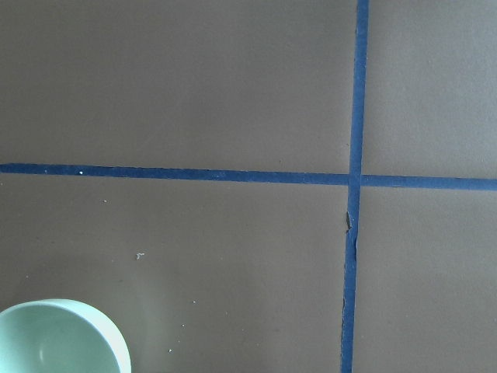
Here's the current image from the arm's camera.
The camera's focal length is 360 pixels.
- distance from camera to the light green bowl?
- 33.2 cm
